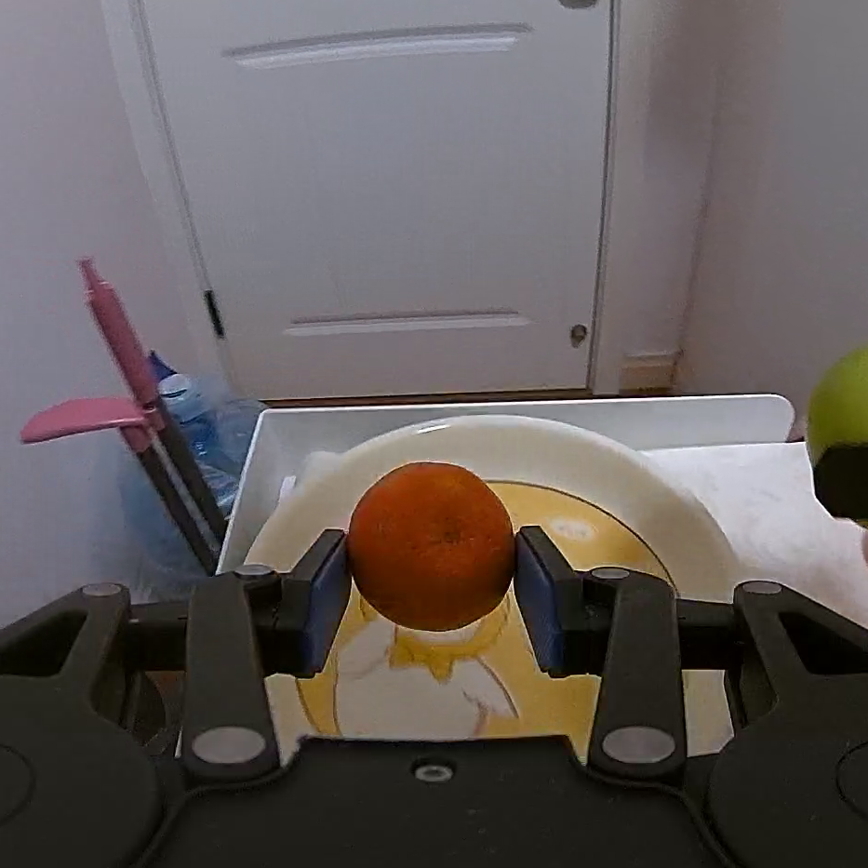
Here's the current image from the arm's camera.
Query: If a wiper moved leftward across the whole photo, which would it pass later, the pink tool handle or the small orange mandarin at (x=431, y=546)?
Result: The pink tool handle.
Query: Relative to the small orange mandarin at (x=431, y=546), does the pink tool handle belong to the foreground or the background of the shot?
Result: The background.
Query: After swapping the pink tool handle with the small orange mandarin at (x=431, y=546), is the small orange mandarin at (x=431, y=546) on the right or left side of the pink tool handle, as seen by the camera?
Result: Left.
